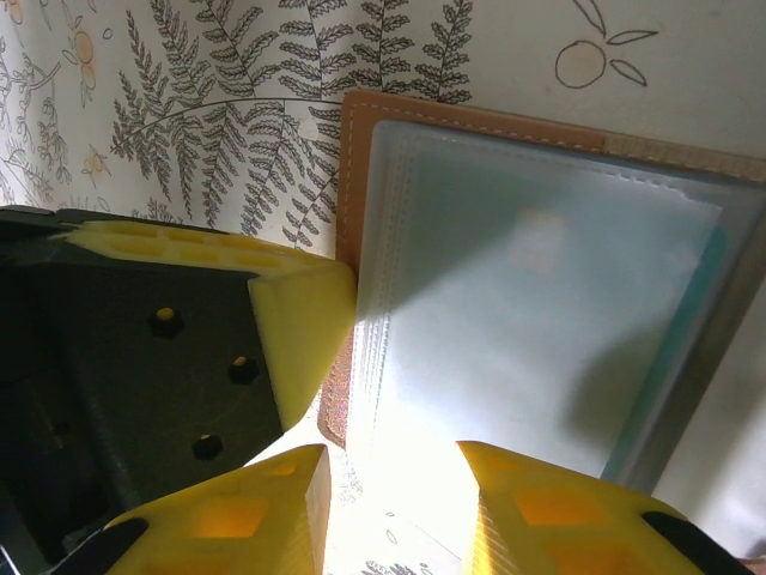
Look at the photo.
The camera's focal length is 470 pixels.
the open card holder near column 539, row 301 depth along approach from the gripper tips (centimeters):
1.3
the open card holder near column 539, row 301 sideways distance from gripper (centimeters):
2.9 right
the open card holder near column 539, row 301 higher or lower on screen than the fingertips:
higher
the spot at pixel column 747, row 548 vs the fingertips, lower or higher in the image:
lower
